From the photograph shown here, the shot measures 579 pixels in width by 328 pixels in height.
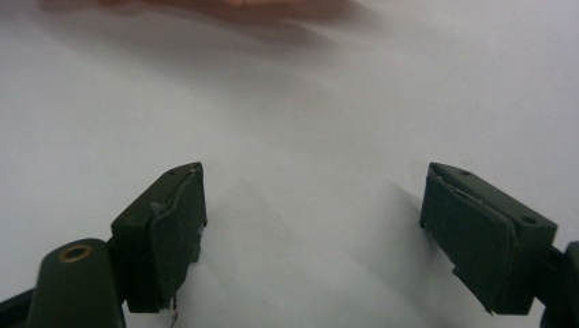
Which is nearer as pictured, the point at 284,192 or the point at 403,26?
the point at 284,192

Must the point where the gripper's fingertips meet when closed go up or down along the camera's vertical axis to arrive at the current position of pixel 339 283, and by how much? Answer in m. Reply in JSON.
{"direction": "down", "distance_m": 0.030}

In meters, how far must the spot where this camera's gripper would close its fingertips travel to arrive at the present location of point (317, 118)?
0.030

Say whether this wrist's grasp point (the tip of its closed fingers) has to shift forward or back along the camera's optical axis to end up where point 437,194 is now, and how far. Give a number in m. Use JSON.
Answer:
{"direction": "back", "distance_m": 0.029}

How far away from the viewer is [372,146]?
11.8 centimetres

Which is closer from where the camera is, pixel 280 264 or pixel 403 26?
pixel 280 264

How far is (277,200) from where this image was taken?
0.351 feet

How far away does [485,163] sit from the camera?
11.6 centimetres

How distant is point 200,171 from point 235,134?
3.6 cm

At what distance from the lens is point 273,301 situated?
91 millimetres

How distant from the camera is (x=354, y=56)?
0.142 m

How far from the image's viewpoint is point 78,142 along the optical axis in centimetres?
11.8

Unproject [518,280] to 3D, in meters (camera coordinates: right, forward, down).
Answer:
(0.047, 0.061, 0.024)

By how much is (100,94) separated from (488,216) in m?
0.148

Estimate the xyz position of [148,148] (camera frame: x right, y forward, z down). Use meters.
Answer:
(-0.055, 0.117, -0.007)

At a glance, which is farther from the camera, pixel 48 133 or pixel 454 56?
pixel 454 56

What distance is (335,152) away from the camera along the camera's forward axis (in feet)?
0.382

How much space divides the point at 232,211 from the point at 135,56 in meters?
0.094

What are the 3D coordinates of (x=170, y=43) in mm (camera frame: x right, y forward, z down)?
(-58, 144, -60)

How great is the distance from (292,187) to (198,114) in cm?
5.2

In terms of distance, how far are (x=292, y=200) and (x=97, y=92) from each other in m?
0.100

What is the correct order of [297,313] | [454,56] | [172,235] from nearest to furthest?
[172,235] → [297,313] → [454,56]

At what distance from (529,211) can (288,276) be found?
0.066 meters

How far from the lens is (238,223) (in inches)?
4.04

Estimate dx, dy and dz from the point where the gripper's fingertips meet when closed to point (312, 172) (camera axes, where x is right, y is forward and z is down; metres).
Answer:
(0.000, 0.000, -0.005)

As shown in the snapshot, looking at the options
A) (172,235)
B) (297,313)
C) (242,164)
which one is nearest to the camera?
(172,235)

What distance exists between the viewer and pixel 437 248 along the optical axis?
0.100 metres
